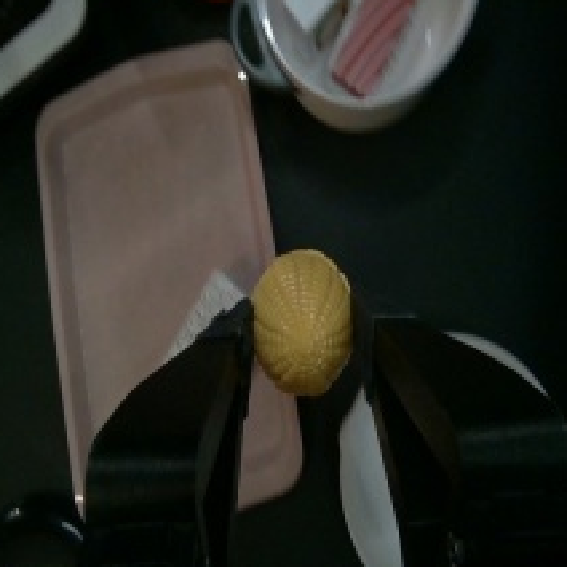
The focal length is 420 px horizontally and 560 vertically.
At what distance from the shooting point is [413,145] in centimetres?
25.3

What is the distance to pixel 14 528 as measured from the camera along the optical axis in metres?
0.26

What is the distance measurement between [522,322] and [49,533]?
297 millimetres

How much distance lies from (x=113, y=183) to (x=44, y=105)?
6.9cm

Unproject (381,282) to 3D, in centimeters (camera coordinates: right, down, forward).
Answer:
(5.8, -0.1, 24.9)

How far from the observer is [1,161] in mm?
285

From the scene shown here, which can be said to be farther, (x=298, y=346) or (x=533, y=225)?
(x=533, y=225)

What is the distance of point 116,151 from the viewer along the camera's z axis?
27.5 cm

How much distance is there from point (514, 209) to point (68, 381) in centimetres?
28.2

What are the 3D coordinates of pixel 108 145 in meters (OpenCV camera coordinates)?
(-0.117, -0.069, 0.276)

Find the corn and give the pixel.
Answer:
[303, 319]

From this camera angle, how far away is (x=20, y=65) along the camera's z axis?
0.26 m

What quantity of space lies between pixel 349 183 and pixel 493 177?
85mm

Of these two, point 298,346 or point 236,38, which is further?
point 236,38

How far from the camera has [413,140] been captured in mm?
253

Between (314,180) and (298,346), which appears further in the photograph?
(314,180)

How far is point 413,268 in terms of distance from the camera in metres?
0.25

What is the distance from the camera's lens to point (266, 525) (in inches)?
9.70
